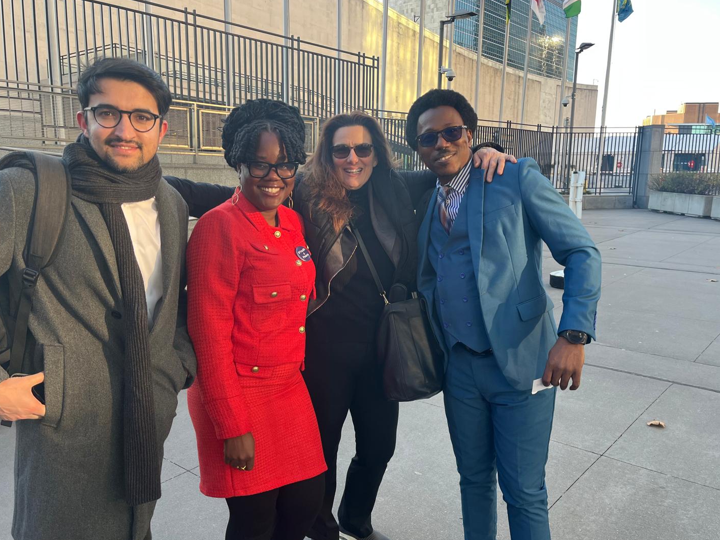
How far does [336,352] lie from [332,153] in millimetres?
821

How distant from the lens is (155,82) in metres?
1.76

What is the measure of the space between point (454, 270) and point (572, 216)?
1.54 ft

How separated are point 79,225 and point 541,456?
5.88 ft

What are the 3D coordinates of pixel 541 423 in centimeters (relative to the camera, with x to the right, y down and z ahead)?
(68, 58, 220)

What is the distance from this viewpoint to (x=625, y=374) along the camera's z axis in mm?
4823

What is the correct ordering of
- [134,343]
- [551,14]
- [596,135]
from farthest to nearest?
1. [551,14]
2. [596,135]
3. [134,343]

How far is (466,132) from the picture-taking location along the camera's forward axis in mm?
2363

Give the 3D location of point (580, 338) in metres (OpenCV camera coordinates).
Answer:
(0.76, 0.24, 2.03)

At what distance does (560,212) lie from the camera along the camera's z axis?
2187 mm

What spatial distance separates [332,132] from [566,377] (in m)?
1.33

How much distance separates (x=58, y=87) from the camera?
24.1 feet

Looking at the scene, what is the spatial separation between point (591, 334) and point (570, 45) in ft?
271

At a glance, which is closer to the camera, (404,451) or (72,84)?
(404,451)

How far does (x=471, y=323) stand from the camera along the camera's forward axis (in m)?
2.22

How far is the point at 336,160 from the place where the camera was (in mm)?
2405

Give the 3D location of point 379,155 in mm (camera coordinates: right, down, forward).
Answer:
(84, -490, 2515)

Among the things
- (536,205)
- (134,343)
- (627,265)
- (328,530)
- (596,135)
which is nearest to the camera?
(134,343)

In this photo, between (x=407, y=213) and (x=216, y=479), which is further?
(x=407, y=213)

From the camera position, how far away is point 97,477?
168 centimetres

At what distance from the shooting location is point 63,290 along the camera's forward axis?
1.60m

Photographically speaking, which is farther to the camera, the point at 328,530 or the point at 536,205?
the point at 328,530

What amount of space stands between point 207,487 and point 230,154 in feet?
3.78
